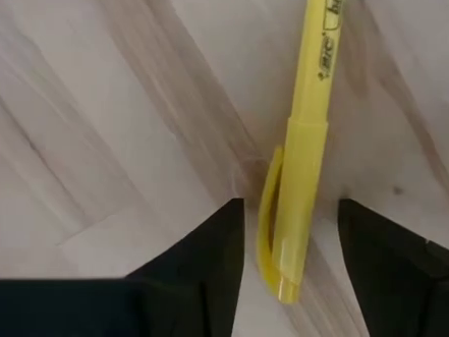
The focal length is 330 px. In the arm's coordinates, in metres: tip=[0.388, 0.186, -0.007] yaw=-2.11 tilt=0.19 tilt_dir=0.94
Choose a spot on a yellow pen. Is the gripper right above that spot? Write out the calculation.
Yellow pen: pixel (294, 168)
Where the gripper would land: (290, 211)
Error right in the image ≈ 0.002 m
Error up in the image ≈ 0.019 m
Image right, in the arm's axes = (cos(yaw), sin(yaw)) = (cos(-2.11), sin(-2.11)) = (-0.513, -0.858)
Image up, in the arm's axes = (-sin(yaw), cos(yaw)) = (0.858, -0.513)
Move = error right × image right + error up × image up = 0.002 × (-0.513, -0.858) + 0.019 × (0.858, -0.513) = (0.015, -0.011) m
New position = tip + move = (0.388, 0.186) + (0.015, -0.011) = (0.403, 0.175) m
Distance to move = √(0.015² + (-0.011)²) = 0.019 m
Lined up (within 0.02 m)? 0.019 < 0.02, so yes
